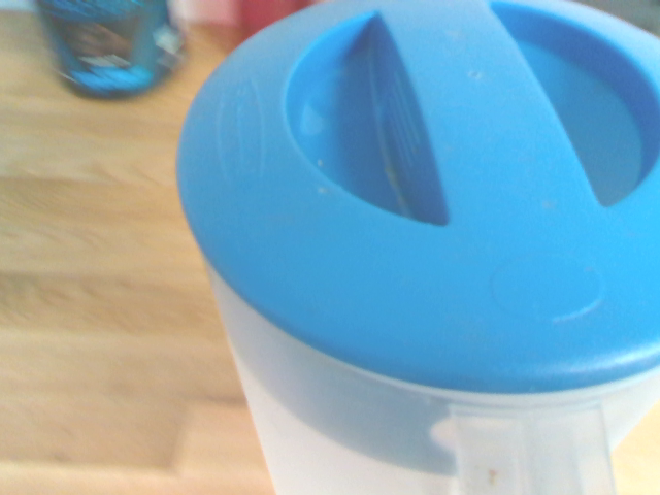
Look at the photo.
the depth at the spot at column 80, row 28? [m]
That's 0.529 m.

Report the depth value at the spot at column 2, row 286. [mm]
About 489 mm.

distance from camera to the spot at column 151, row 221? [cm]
I'd estimate 52.5 cm.

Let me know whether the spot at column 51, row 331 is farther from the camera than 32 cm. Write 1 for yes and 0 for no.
1

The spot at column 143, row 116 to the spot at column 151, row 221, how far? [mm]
approx 124 mm

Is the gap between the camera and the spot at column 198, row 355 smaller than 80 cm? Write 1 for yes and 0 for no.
1

